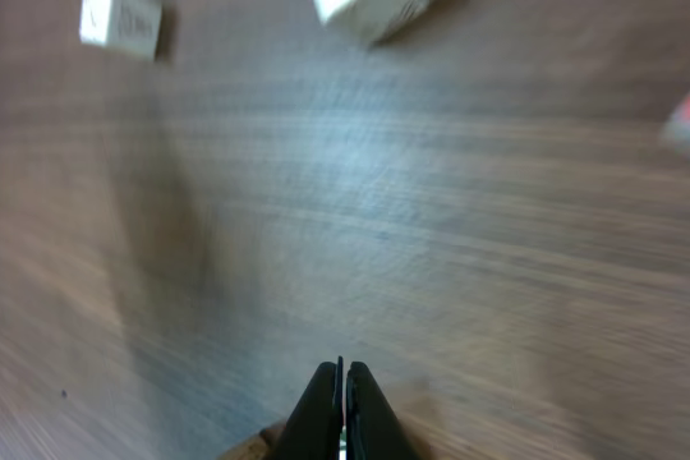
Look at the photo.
Prompt: Estimate the sideways and vertical offset of the pale wooden cube at 119,21 from the gripper's line of sight. (Unit: inches) A rough figure will do.
Response: left 5, up 3

Prompt: The pale wooden cube at 119,21 — how far ahead of the fingertips along the approach axis in inches? A rough figure will do.
Response: 7

